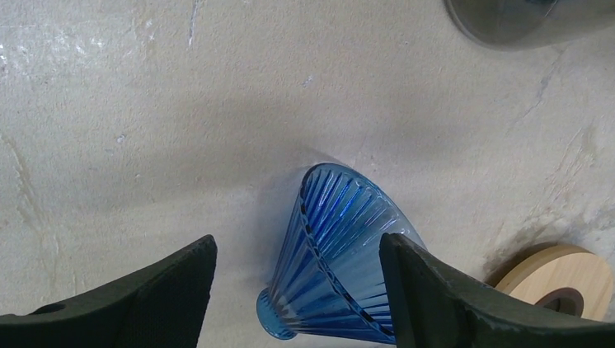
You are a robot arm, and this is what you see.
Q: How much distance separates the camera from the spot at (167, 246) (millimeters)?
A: About 186mm.
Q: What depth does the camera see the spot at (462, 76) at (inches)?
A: About 8in.
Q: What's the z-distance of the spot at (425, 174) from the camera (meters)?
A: About 0.21m.
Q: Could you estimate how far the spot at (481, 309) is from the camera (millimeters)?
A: About 71mm.
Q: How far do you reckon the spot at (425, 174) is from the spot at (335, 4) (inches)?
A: About 4in.
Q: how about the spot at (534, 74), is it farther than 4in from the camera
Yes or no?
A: Yes.
